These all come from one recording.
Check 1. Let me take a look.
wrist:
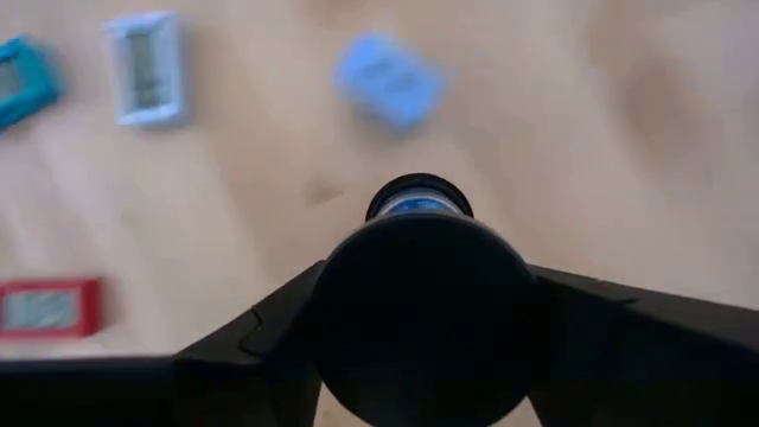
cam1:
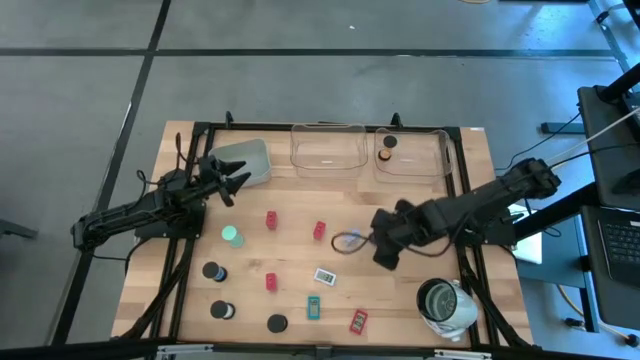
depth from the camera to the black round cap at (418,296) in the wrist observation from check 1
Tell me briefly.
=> 7.5 cm, roughly.
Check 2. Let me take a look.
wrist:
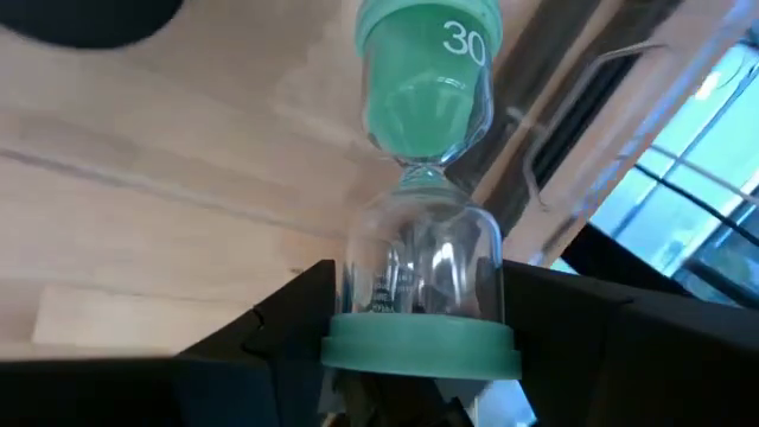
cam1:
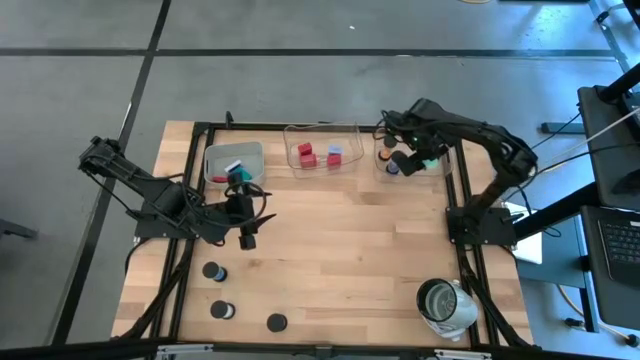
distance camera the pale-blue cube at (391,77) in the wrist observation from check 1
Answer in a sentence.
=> It's 23.5 cm away.
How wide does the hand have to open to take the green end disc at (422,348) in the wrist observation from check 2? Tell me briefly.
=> 1.1 cm, roughly.
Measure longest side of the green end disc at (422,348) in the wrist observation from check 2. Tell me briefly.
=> Looks like 4.0 cm.
